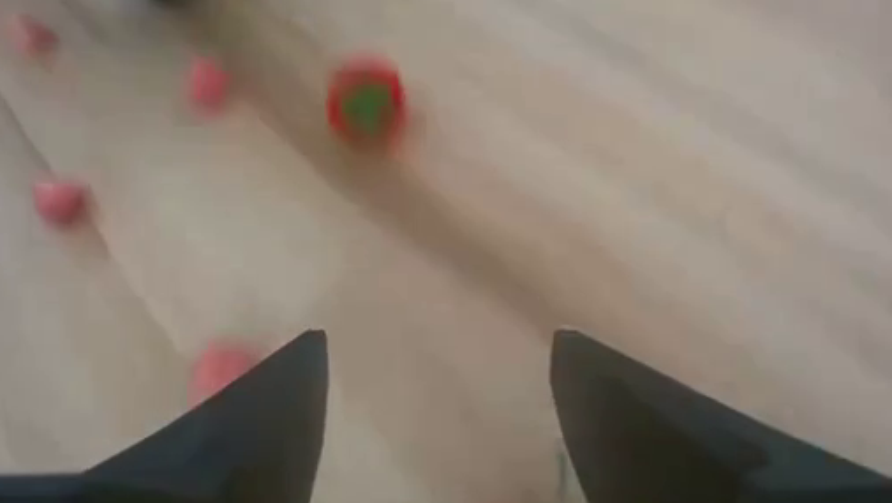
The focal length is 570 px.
How should I move, left or right, to get my gripper in line with the small pink round fruit at (59,195)?
Answer:
left
How much more must the gripper move forward for its fingers to be level with the small pink round fruit at (59,195)?
Answer:
21.4 centimeters
